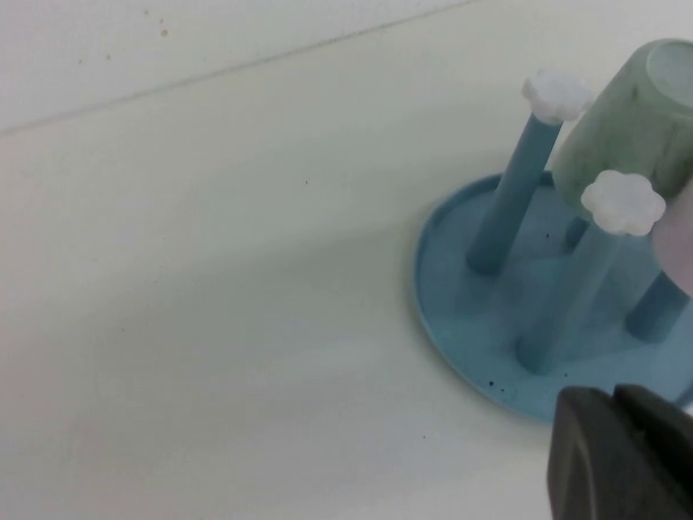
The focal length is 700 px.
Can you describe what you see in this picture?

A round blue stand with upright posts topped by pale flower-shaped caps sits on a whitish surface, with a pale green cup and part of a pinkish item on its posts, and dark gripper fingers show at the lower right.

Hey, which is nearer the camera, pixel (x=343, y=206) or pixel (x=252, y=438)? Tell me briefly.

Looking at pixel (x=343, y=206) and pixel (x=252, y=438), what sits nearer the lens is pixel (x=252, y=438).

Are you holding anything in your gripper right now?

No, I can't see anything held in the visible part of my gripper.

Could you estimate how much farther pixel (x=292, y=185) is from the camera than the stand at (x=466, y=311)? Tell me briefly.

Taking the stand at (x=466, y=311) as the reference, pixel (x=292, y=185) is farther away by 8.0 centimeters.

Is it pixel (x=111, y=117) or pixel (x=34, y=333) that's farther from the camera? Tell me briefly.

Looking at pixel (x=111, y=117) and pixel (x=34, y=333), the one further back is pixel (x=111, y=117).

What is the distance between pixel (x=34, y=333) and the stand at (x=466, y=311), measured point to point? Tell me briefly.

The distance of pixel (x=34, y=333) from the stand at (x=466, y=311) is about 26.7 centimeters.

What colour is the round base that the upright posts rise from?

The round base is blue.

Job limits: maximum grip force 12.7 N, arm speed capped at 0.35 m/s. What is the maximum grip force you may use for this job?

The maximum grip force is 12.7 N.

